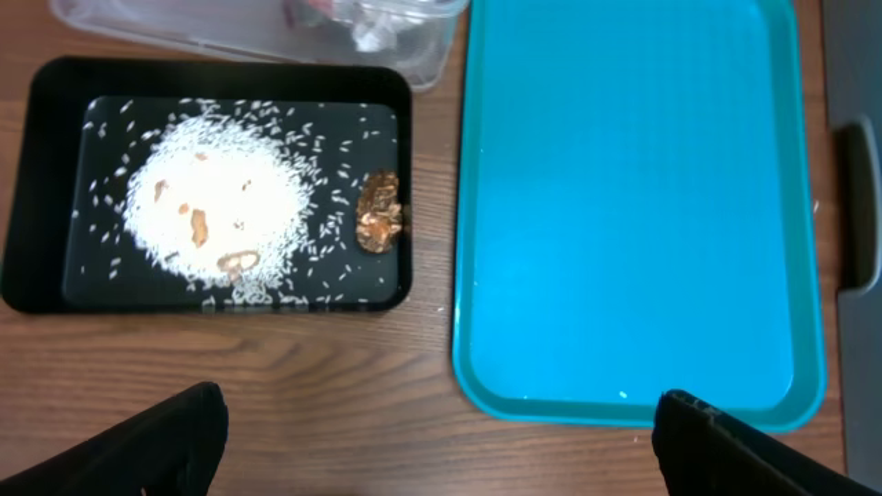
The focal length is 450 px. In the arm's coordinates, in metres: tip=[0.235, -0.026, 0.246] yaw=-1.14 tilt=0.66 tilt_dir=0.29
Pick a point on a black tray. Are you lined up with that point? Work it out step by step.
Black tray: at (341, 97)
Spot straight below the gripper: (404, 355)
Offset right in the picture ≈ -0.058 m
Offset up in the picture ≈ 0.205 m
Picture right, in the arm's axes = (cos(yaw), sin(yaw)) = (cos(-1.14), sin(-1.14)) = (0.418, -0.909)
Picture up, in the arm's axes = (-sin(yaw), cos(yaw)) = (0.909, 0.418)
Move = offset right · picture right + offset up · picture up = -0.058 · (0.418, -0.909) + 0.205 · (0.909, 0.418) = (0.162, 0.138) m
New position = tip + move = (0.235, -0.026) + (0.162, 0.138) = (0.397, 0.112) m
Distance to move = √(0.162² + 0.138²) = 0.213 m
Lined up (within 0.02 m)? 0.213 ≥ 0.02, so no
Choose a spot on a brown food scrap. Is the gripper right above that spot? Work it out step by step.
Brown food scrap: at (378, 211)
Spot straight below the gripper: (404, 355)
Offset right in the picture ≈ -0.024 m
Offset up in the picture ≈ 0.107 m
Picture right, in the arm's axes = (cos(yaw), sin(yaw)) = (cos(-1.14), sin(-1.14)) = (0.418, -0.909)
Picture up, in the arm's axes = (-sin(yaw), cos(yaw)) = (0.909, 0.418)
Move = offset right · picture right + offset up · picture up = -0.024 · (0.418, -0.909) + 0.107 · (0.909, 0.418) = (0.087, 0.067) m
New position = tip + move = (0.235, -0.026) + (0.087, 0.067) = (0.322, 0.041) m
Distance to move = √(0.087² + 0.067²) = 0.110 m
Lined up (within 0.02 m)? 0.110 ≥ 0.02, so no
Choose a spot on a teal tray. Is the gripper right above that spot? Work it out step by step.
Teal tray: at (638, 274)
Spot straight below the gripper: (404, 355)
Offset right in the picture ≈ 0.192 m
Offset up in the picture ≈ 0.067 m
Picture right, in the arm's axes = (cos(yaw), sin(yaw)) = (cos(-1.14), sin(-1.14)) = (0.418, -0.909)
Picture up, in the arm's axes = (-sin(yaw), cos(yaw)) = (0.909, 0.418)
Move = offset right · picture right + offset up · picture up = 0.192 · (0.418, -0.909) + 0.067 · (0.909, 0.418) = (0.141, -0.147) m
New position = tip + move = (0.235, -0.026) + (0.141, -0.147) = (0.376, -0.173) m
Distance to move = √(0.141² + (-0.147)²) = 0.204 m
Lined up (within 0.02 m)? 0.204 ≥ 0.02, so no
